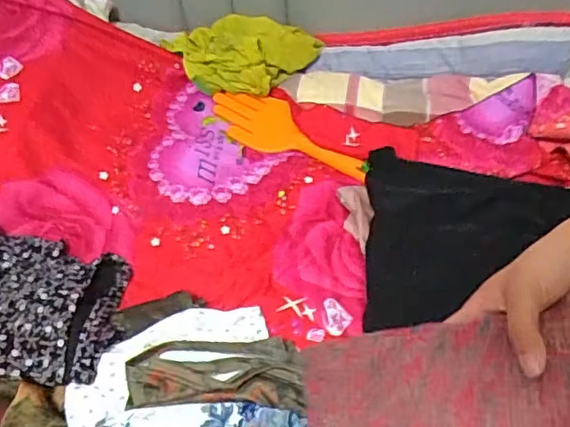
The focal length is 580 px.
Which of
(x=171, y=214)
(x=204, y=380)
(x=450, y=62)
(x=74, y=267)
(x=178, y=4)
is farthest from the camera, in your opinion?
(x=178, y=4)

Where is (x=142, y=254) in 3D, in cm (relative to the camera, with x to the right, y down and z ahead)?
(-18.6, 5.4, 75.8)

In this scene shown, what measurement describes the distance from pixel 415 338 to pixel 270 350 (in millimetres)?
239

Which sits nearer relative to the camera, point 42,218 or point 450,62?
point 42,218

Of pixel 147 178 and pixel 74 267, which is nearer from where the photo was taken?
pixel 74 267

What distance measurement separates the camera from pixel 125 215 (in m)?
0.79

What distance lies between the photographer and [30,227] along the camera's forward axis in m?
0.79

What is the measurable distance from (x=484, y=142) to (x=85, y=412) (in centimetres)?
61.2

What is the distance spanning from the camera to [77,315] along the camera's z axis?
0.65 m

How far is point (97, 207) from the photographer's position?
80.4 centimetres

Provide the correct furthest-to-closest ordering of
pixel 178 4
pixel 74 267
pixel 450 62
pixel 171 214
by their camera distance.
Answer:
pixel 178 4, pixel 450 62, pixel 171 214, pixel 74 267

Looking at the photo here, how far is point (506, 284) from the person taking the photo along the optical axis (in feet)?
1.38

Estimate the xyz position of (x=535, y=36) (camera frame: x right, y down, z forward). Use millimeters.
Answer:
(366, -259, 855)

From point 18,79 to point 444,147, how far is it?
61.8 centimetres

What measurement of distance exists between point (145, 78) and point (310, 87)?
256 millimetres

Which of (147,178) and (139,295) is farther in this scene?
(147,178)

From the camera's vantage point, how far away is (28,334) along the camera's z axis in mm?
637

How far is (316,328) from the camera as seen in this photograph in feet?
2.24

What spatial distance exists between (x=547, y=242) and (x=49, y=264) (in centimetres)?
56.6

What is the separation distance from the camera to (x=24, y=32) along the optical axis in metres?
0.87

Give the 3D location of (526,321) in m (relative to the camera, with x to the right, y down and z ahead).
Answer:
(0.165, 0.073, 0.398)

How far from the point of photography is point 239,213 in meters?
0.79

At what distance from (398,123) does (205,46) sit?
12.63 inches
